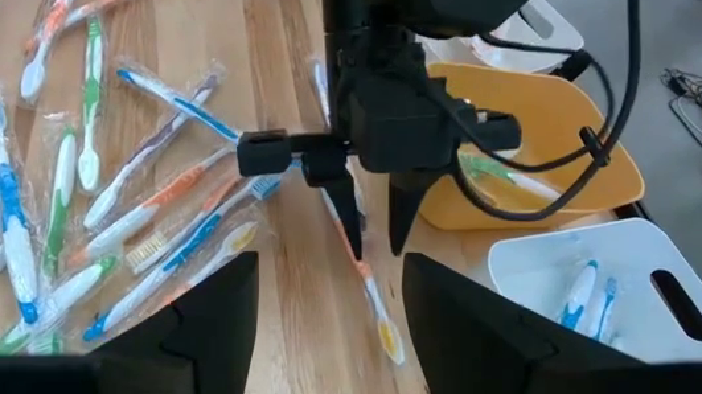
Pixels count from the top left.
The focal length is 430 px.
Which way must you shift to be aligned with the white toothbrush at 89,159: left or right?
Left
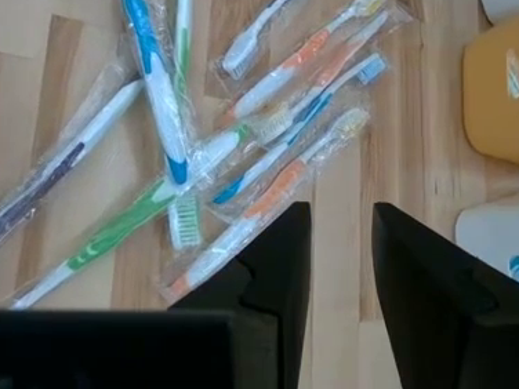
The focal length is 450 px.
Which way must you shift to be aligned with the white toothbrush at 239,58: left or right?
Left
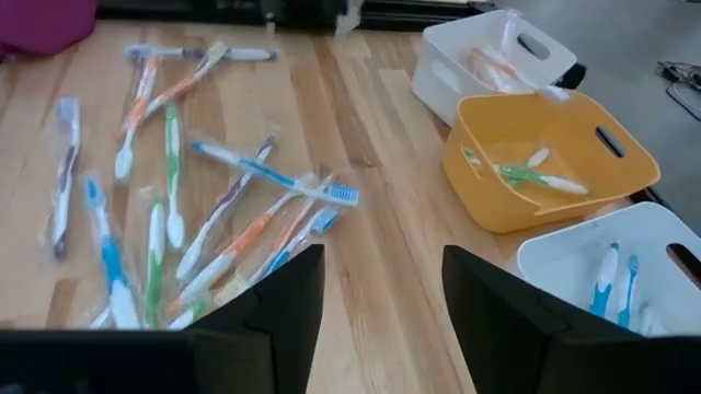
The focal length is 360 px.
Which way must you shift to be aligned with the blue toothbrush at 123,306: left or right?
Left
